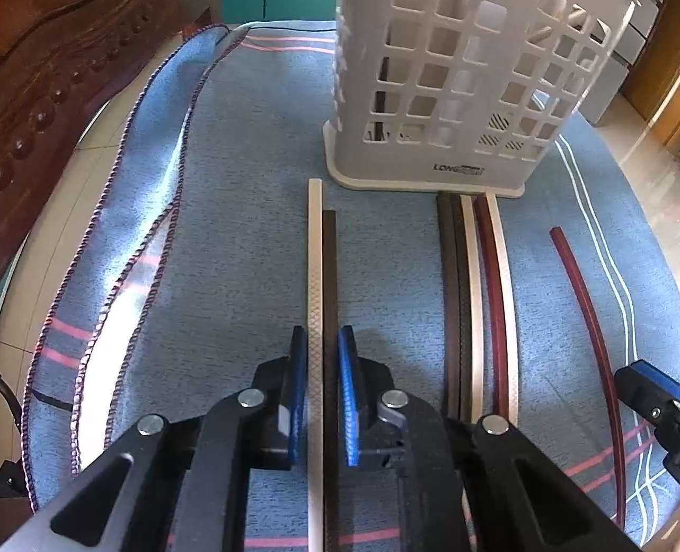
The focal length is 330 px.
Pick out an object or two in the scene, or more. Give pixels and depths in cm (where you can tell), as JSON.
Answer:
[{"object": "dark brown chopstick", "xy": [331, 264], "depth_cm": 15.9}, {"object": "white lattice utensil basket", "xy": [461, 73]}]

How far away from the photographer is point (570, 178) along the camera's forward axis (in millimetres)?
214

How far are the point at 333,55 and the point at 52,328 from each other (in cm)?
32.0

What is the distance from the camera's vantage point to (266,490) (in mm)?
109

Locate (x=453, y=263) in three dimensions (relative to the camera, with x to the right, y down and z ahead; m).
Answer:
(0.060, -0.006, 0.165)

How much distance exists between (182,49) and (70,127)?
0.177 metres

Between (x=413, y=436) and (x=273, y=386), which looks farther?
(x=273, y=386)

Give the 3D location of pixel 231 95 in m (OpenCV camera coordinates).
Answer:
(-0.082, -0.138, 0.212)

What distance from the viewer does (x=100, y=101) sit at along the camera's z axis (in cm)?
11.6

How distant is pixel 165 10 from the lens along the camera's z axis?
0.143 metres

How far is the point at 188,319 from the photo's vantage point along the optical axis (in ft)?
0.459

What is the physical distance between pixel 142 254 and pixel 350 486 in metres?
0.152

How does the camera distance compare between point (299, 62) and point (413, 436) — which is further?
point (299, 62)

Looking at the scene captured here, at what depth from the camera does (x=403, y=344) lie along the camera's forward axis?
144 mm

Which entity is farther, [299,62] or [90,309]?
[299,62]

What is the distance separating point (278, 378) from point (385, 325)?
0.067 meters

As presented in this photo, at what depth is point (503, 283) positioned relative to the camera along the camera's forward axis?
6.22 inches

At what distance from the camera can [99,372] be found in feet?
0.393
